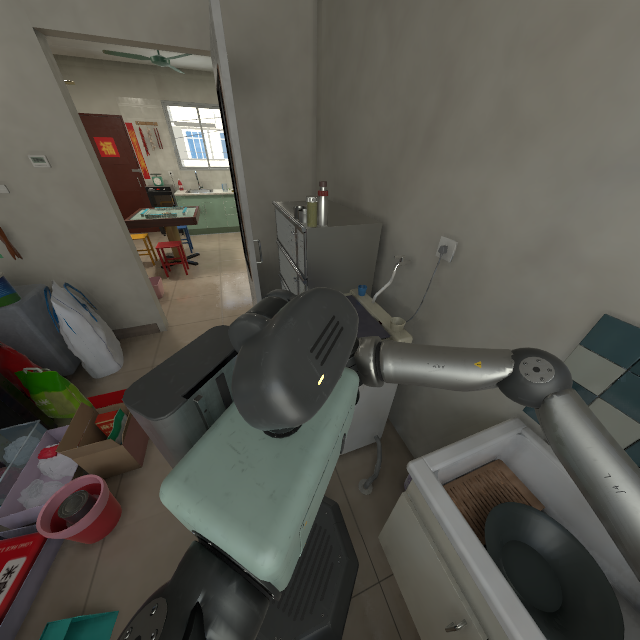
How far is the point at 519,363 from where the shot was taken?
385 millimetres

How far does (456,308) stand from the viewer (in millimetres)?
999

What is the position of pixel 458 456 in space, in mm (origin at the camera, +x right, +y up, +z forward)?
(420, -414, 722)

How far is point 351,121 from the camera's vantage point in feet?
4.86

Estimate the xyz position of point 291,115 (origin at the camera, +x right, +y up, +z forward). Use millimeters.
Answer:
(-226, 1622, 1888)

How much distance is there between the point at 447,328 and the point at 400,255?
0.41 metres

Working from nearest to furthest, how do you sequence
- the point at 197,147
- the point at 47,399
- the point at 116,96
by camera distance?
the point at 47,399, the point at 116,96, the point at 197,147

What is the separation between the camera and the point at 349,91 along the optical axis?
144.3cm

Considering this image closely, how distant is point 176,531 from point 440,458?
1.35 metres

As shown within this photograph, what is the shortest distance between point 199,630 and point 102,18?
8.453ft

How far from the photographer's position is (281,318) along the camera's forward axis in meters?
0.21

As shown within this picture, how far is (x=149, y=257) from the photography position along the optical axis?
164.80 inches

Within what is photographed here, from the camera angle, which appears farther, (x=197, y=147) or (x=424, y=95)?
(x=197, y=147)

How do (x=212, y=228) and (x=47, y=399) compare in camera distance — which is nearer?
(x=47, y=399)

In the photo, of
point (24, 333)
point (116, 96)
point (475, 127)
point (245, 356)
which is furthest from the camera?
point (116, 96)

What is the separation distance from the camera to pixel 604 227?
1.849 ft

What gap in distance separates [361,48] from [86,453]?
2562 mm

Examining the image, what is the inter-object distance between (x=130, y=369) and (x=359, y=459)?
2.02 meters

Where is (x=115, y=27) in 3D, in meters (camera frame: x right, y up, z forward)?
(-1.197, 1.712, 1.392)

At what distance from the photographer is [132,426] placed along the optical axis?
55.57 inches

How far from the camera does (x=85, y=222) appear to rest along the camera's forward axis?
1.82 m

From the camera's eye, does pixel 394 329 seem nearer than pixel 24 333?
Yes

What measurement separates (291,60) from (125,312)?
2.51 meters
